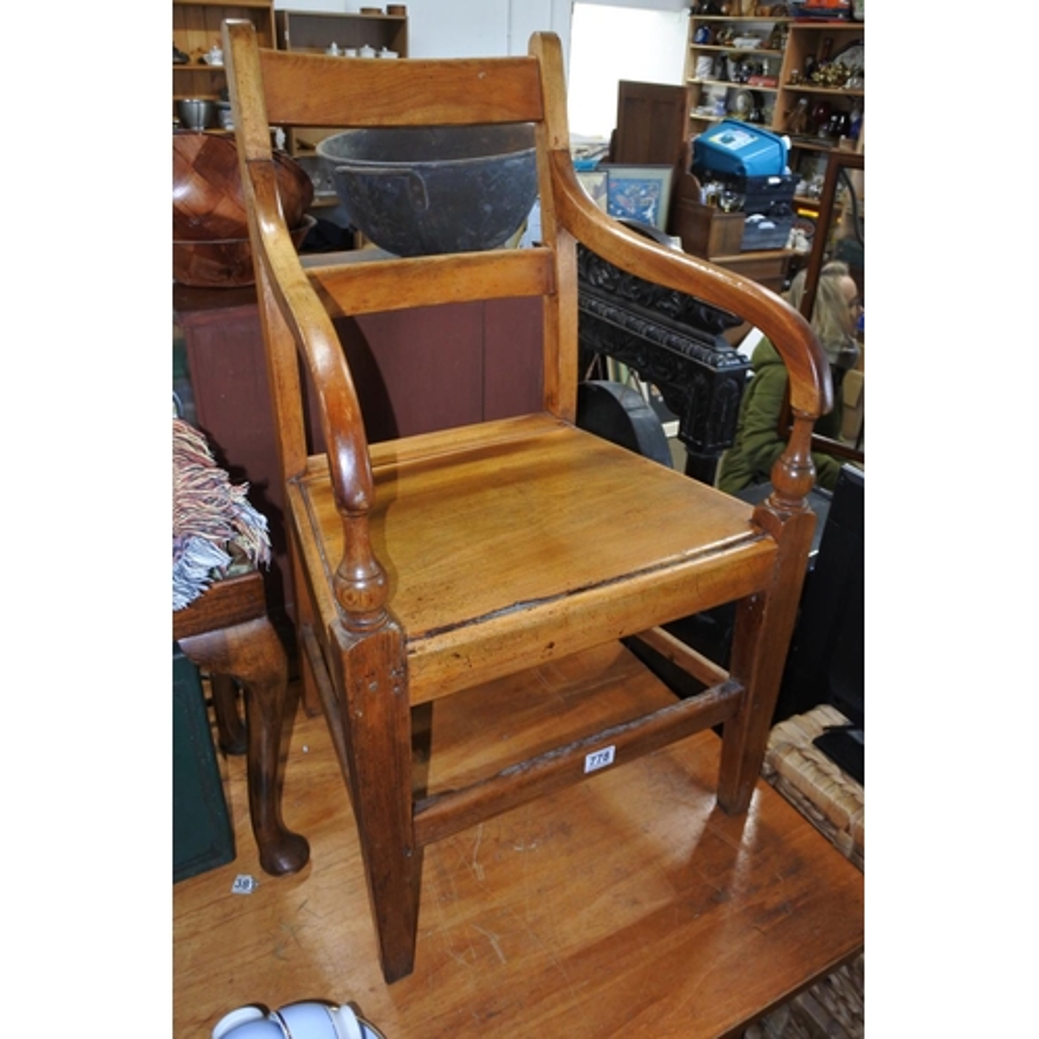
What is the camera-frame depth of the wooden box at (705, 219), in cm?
293.2
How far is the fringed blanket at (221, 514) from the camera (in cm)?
76.8
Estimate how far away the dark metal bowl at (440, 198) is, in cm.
106.3
